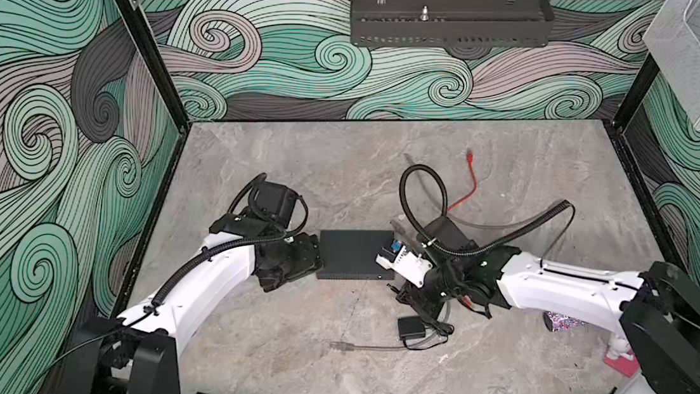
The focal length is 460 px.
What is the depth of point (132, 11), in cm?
100.3
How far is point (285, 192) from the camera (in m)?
0.728
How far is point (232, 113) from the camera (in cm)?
128.4
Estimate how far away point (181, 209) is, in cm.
106.8
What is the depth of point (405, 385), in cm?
81.9
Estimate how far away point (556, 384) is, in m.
0.824
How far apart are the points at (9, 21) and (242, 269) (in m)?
0.538
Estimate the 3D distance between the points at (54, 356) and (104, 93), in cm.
49.7
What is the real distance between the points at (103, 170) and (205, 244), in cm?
50.5
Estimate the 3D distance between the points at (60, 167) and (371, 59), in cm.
69.1
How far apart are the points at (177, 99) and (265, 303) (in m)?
0.618
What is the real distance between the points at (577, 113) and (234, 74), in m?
0.932
